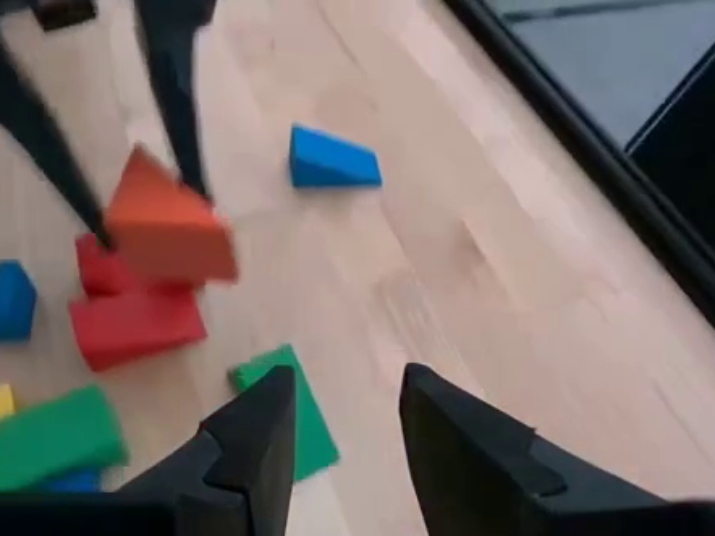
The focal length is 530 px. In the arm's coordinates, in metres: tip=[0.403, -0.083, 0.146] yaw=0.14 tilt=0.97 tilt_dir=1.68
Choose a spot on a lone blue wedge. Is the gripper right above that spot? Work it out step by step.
Lone blue wedge: pixel (332, 157)
Spot straight below the gripper: (315, 527)
Offset right in the image ≈ 0.010 m
Offset up in the image ≈ 0.212 m
Image right, in the arm's axes = (cos(yaw), sin(yaw)) = (cos(0.14), sin(0.14)) = (0.990, 0.140)
Image up, in the arm's axes = (-sin(yaw), cos(yaw)) = (-0.140, 0.990)
Move = offset right × image right + offset up × image up = 0.010 × (0.990, 0.140) + 0.212 × (-0.140, 0.990) = (-0.020, 0.211) m
New position = tip + move = (0.403, -0.083) + (-0.020, 0.211) = (0.383, 0.128) m
Distance to move = √((-0.020)² + 0.211²) = 0.212 m
Lined up (within 0.02 m)? 0.212 ≥ 0.02, so no
